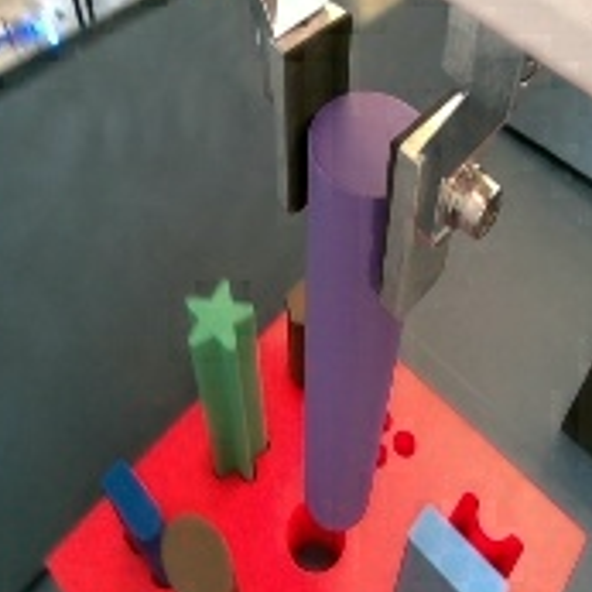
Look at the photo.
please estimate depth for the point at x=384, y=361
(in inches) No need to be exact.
7
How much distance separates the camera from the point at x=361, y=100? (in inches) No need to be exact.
6
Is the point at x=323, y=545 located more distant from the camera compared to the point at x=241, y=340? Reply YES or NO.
YES
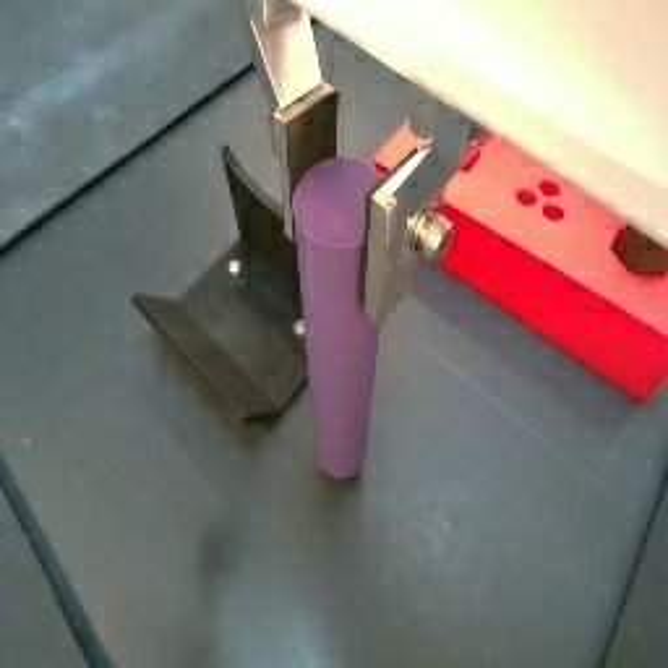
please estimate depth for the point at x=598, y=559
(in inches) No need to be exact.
9
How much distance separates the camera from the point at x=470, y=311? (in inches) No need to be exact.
12
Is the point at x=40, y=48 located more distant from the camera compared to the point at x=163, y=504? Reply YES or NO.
YES
